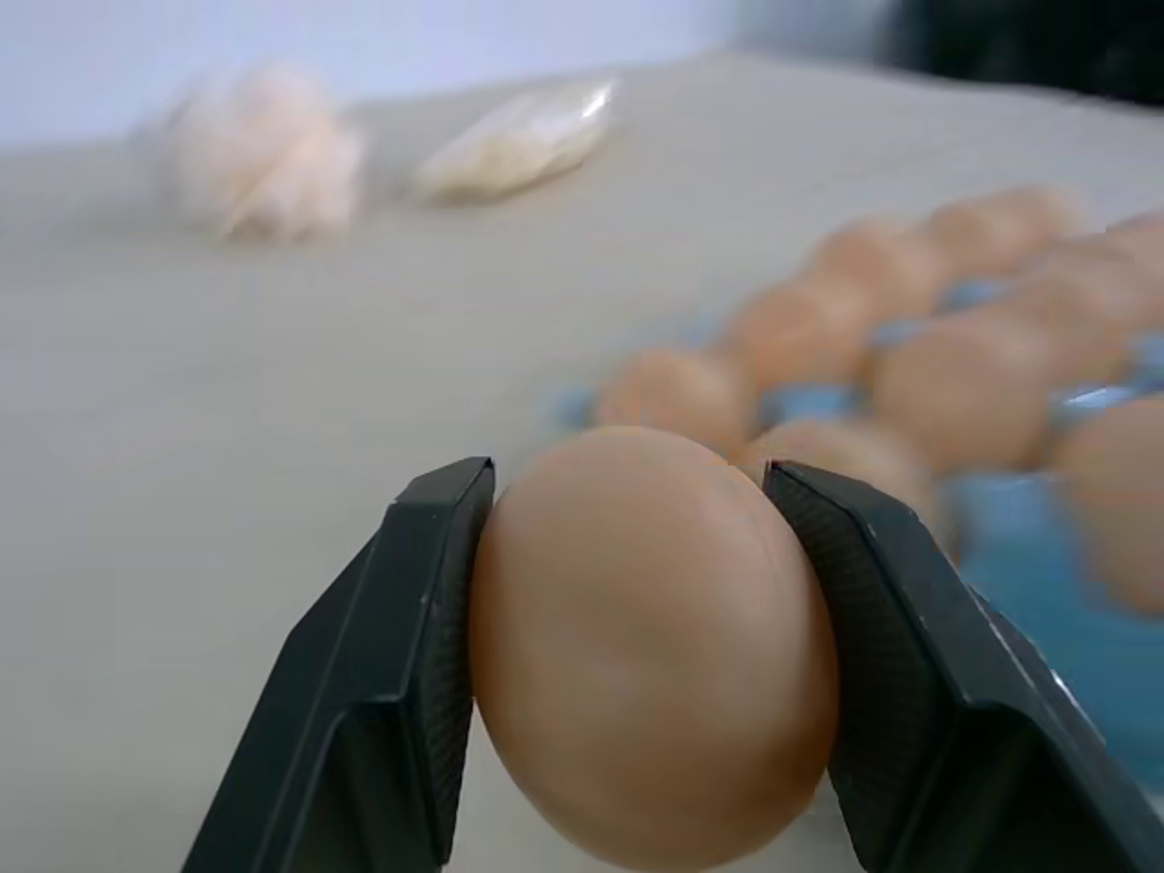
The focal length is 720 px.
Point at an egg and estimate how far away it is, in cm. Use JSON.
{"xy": [652, 650], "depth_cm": 7.0}
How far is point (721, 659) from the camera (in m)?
0.069
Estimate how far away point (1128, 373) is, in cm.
17.3
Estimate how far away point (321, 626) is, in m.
0.066
